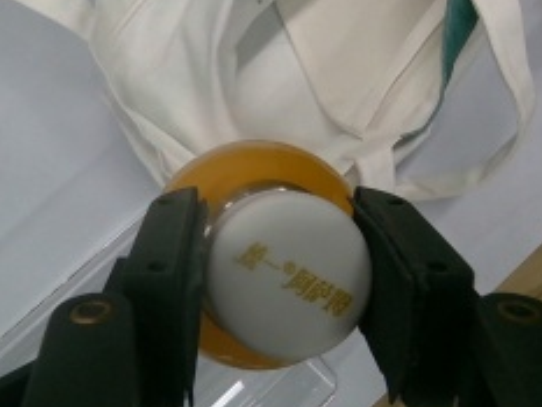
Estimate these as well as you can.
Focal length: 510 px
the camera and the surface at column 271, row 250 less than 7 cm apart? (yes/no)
no
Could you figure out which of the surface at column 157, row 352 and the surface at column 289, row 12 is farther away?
the surface at column 289, row 12
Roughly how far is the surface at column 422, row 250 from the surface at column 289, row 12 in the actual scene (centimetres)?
33.3 cm
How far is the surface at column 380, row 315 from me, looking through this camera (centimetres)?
9.2 cm
